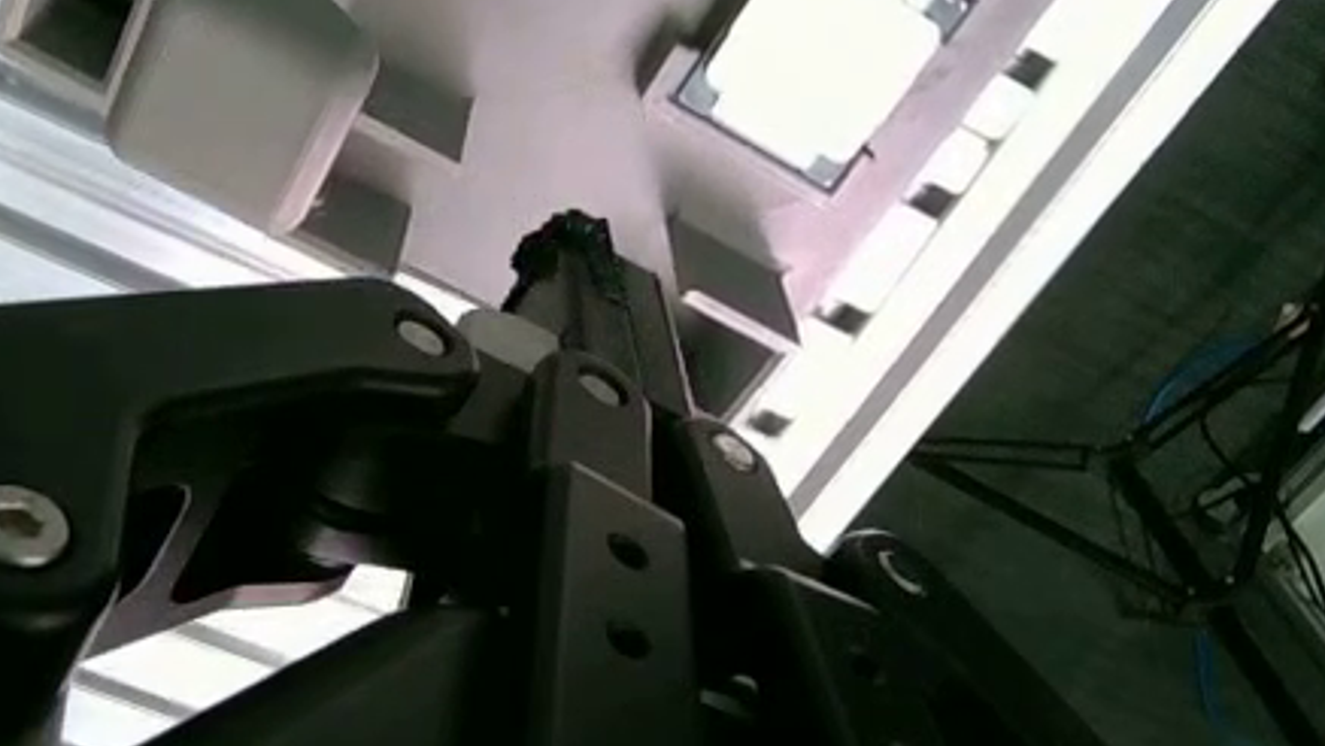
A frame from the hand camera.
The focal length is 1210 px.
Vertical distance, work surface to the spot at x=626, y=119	0.000 m
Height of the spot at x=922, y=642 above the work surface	0.209 m
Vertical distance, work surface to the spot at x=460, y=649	0.228 m
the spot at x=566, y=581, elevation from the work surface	0.225 m
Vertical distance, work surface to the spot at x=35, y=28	0.036 m
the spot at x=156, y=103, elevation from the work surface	0.142 m
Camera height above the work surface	0.292 m
